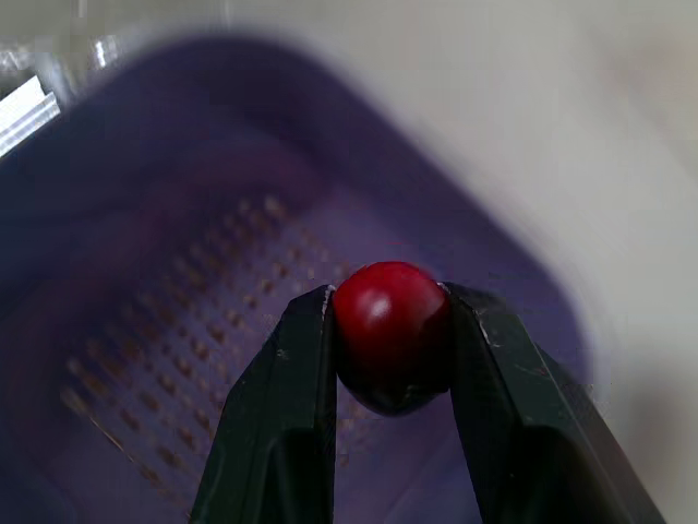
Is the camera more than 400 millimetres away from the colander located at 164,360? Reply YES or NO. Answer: NO.
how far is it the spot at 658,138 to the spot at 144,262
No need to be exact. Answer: About 229 millimetres, straight-line.
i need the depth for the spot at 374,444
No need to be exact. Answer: 141 millimetres from the camera.
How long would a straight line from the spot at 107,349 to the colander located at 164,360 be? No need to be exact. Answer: That's roughly 20 millimetres.
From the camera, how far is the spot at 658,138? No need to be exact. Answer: Roughly 195 millimetres.
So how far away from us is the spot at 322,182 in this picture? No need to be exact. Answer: The depth is 168 millimetres.
